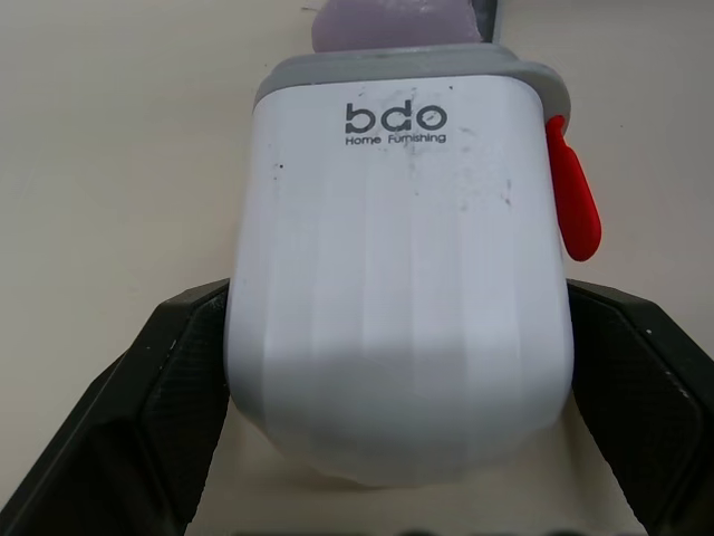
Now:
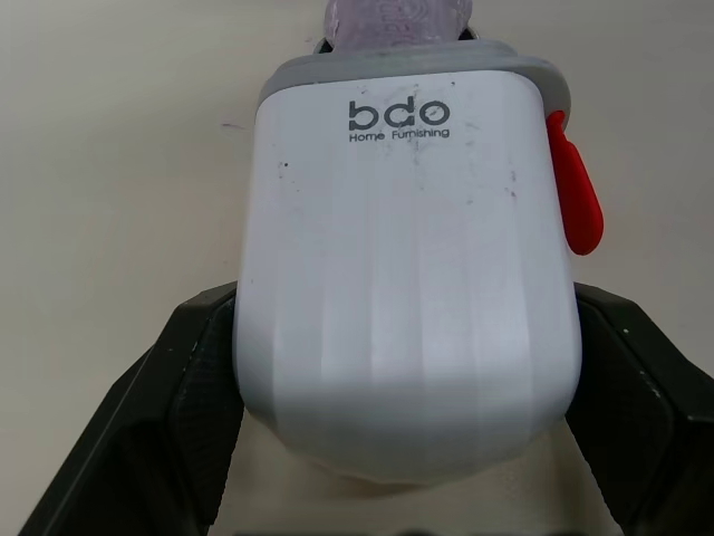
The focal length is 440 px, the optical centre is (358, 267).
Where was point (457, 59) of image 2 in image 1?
moved
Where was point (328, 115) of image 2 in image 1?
moved
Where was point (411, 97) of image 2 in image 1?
moved
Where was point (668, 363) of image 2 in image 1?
on the gripper
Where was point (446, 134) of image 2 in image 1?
moved
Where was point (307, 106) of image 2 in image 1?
moved
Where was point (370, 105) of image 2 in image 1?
moved
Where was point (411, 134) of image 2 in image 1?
moved
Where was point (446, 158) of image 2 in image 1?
moved
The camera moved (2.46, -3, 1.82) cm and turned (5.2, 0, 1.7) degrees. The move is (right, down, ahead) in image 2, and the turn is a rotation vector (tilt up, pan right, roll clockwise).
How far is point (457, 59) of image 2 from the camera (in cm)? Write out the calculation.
In image 1: it moved, so can't triangulate
Depth by eye ≈ 8.5 cm
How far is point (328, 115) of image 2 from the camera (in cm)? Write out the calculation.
In image 1: it moved, so can't triangulate
Depth by eye ≈ 8.4 cm
